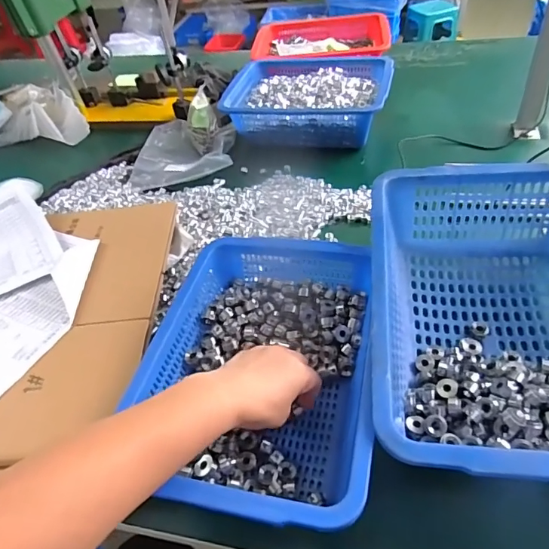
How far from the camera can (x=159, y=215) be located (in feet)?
2.33

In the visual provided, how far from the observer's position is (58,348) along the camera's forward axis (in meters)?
0.53

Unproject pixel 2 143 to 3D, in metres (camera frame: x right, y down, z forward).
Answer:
(-0.635, -0.306, 1.070)

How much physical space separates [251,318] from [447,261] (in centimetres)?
27.1

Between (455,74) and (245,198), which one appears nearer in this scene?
(245,198)

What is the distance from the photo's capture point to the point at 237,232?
0.69 meters

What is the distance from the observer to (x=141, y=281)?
632mm

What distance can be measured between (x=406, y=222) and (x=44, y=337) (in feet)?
1.53

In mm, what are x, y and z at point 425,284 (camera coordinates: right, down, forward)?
(193, 13, 584)

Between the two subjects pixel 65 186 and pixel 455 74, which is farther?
pixel 455 74

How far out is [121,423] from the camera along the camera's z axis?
33.4 cm

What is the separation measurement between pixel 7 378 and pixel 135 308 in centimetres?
16.3

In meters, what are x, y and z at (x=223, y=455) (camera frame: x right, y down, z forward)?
(-0.049, 0.172, 0.439)

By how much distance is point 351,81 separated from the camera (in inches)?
35.61

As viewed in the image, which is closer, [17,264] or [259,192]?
[17,264]

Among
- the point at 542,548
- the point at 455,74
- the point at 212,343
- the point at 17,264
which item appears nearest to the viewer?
the point at 542,548

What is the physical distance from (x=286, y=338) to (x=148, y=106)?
784 millimetres

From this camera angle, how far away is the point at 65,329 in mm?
545

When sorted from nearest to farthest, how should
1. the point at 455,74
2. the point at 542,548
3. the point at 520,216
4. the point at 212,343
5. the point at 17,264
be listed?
the point at 542,548
the point at 212,343
the point at 520,216
the point at 17,264
the point at 455,74

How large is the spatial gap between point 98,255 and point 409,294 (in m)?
0.43

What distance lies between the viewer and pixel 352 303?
1.758 ft

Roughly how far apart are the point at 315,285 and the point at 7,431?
1.191 feet

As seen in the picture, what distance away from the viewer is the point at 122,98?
41.93 inches
